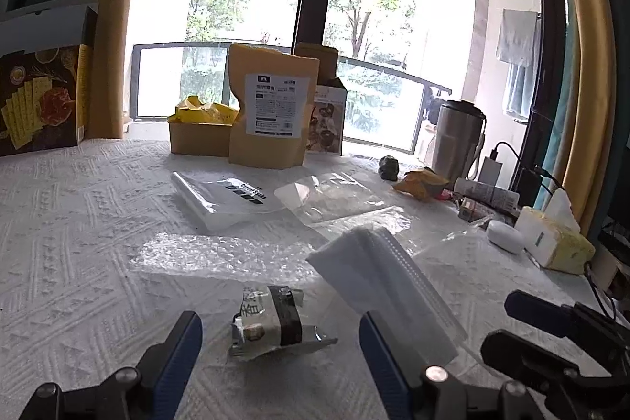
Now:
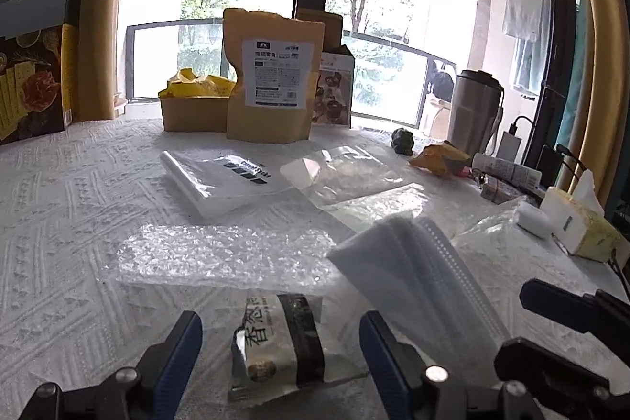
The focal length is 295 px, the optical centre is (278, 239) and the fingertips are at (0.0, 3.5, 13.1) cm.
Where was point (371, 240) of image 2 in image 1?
[339, 246]
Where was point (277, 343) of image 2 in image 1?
[266, 314]
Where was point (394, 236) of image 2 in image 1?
[357, 243]
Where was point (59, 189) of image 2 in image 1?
[79, 199]
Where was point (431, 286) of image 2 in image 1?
[389, 283]
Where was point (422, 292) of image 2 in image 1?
[382, 287]
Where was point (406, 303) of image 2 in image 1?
[367, 294]
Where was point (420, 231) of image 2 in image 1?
[378, 239]
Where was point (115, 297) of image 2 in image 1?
[136, 288]
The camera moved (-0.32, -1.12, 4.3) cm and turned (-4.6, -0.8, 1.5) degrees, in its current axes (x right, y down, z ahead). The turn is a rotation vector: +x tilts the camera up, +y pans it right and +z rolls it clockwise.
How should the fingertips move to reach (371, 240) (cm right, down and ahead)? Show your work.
Match in image 1: (339, 246)
Lens distortion: too large to triangulate
Depth ~ 12.8 cm
Right of the camera ~ 4.2 cm
Down from the camera ~ 0.0 cm
From the fingertips = (right, down, depth) - fingertips = (4.2, 0.0, 12.8) - (0.0, 3.5, 13.1) = (4.2, -3.5, -0.3) cm
Between the fingers? no
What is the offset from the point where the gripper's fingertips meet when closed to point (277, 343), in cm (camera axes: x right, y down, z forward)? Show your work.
Match in image 1: (266, 314)
Lens distortion: small
Without the rotation = (266, 314) rotated by (4.6, 0.8, -1.5) degrees = (272, 289)
Parallax in y = 289 - 343 = -54 px
Pixels from centre = 289 - 239 = 50 px
Depth = (focal length * move down - pixels from centre * move ahead) / parallax = (295 * (-1.12) - 50 * 4.3) / (-54) = (-330.4 - 215) / (-54) = -545.4 / (-54) = 10.1 cm
Right of the camera = (x - centre x) * depth / focal length = (277 - 278) * 10.1 / 295 = 0.0 cm
Down from the camera = (y - centre y) * depth / focal length = (343 - 239) * 10.1 / 295 = 3.6 cm
From the fingertips = (right, down, depth) - fingertips = (0.0, 3.6, 10.1) - (0.0, 3.5, 13.1) = (0.0, 0.1, -3.0) cm
Between the fingers? maybe
